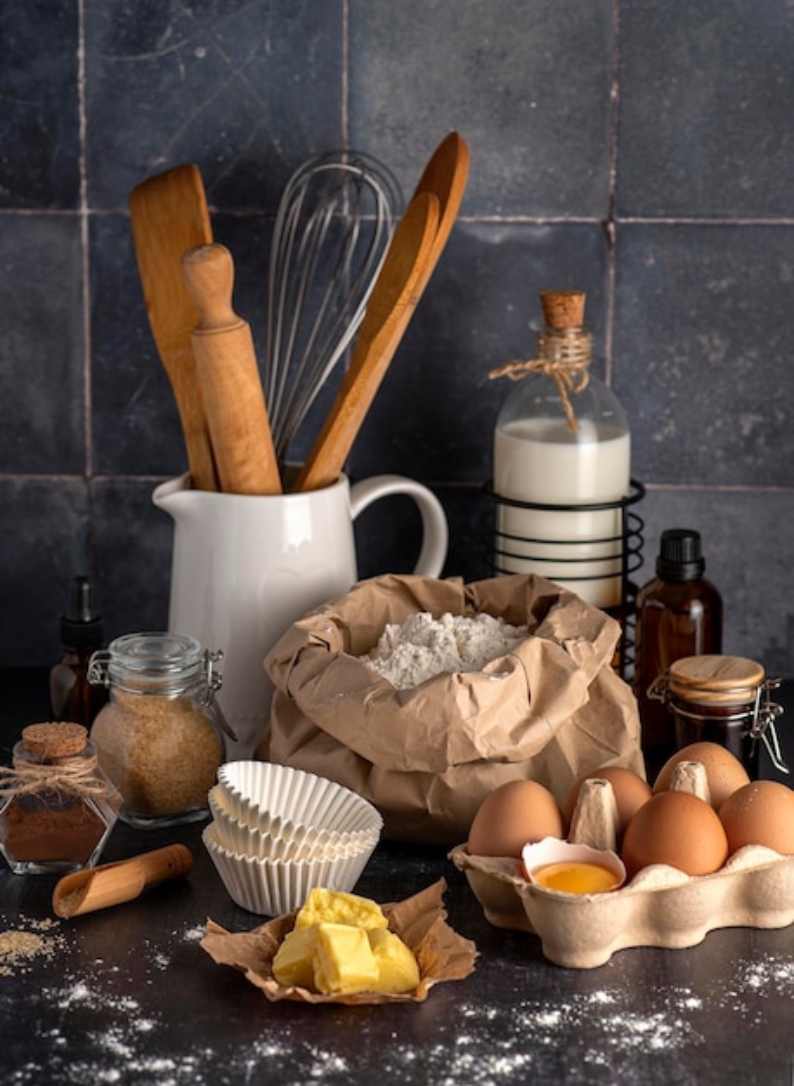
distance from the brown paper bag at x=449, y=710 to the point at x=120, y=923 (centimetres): 18
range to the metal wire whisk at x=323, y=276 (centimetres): 140
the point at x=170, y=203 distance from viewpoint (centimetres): 132
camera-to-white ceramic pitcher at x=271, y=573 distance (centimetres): 128
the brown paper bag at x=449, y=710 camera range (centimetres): 115
